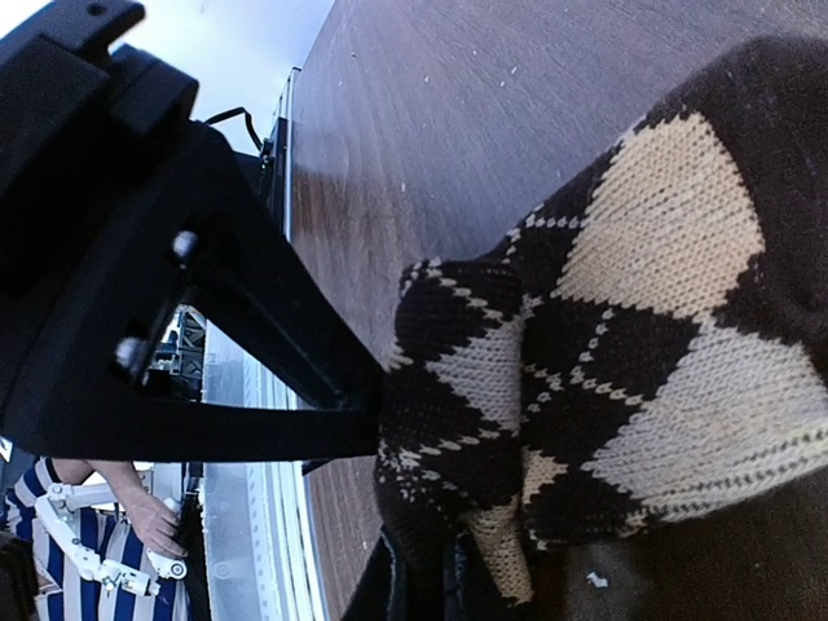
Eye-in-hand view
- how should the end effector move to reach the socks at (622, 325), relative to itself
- Right 33 millimeters; up 56 millimeters; forward 0 millimeters.
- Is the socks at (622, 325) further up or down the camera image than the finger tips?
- Up.
